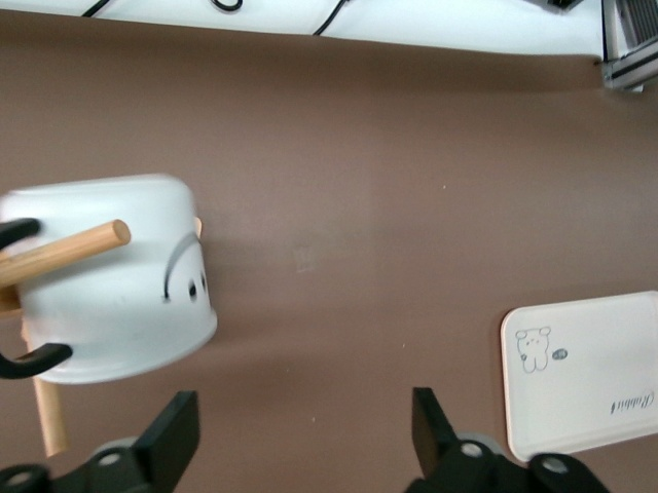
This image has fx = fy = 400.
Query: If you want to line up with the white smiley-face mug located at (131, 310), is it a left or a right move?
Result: left
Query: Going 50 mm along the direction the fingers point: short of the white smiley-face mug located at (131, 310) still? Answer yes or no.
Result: no
